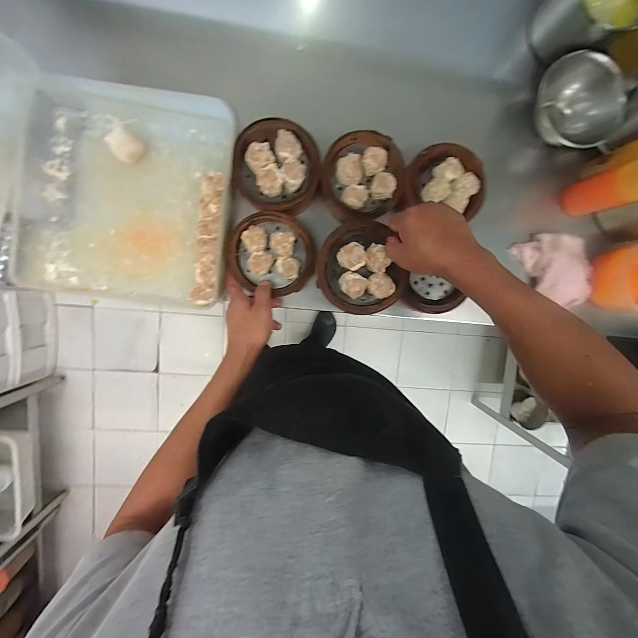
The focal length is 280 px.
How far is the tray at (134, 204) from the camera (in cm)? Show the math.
Edge pixels: (134, 86), (112, 297)
Physical span ≈ 34.3 cm
Span in the image = √((134 - 112)² + (297 - 86)²) = 212 px
Distance = focal length × physical span / span in the image = 280 × 34.3 / 212 = 45.3 cm
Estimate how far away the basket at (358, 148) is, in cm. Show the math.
Edge pixels: (362, 130), (362, 220)
Physical span ≈ 15.3 cm
Span in the image = 220 - 130 = 90 px
Distance = focal length × physical span / span in the image = 280 × 15.3 / 90 = 47.6 cm
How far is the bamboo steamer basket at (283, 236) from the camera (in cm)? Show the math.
Edge pixels: (228, 254), (316, 254)
Physical span ≈ 15.3 cm
Span in the image = 316 - 228 = 88 px
Distance = focal length × physical span / span in the image = 280 × 15.3 / 88 = 48.7 cm
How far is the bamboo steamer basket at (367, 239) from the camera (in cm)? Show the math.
Edge pixels: (363, 221), (363, 315)
Physical span ≈ 14.7 cm
Span in the image = 315 - 221 = 94 px
Distance = focal length × physical span / span in the image = 280 × 14.7 / 94 = 43.8 cm
